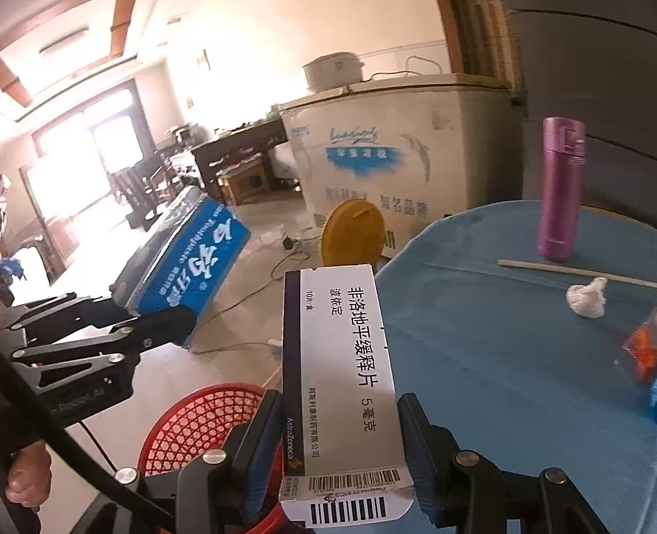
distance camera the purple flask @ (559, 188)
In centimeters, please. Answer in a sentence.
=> From where the picture was taken, the purple flask @ (559, 188) is about 34.6 cm away.
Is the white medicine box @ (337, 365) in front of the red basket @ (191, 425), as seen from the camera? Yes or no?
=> Yes.
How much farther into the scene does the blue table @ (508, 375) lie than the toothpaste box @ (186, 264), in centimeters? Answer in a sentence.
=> Seen from the camera, the blue table @ (508, 375) lies further off than the toothpaste box @ (186, 264) by about 9.5 cm.
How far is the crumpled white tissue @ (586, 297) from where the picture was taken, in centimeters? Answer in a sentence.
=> From the lens, the crumpled white tissue @ (586, 297) is about 27.5 cm away.
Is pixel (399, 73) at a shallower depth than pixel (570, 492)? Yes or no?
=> No.
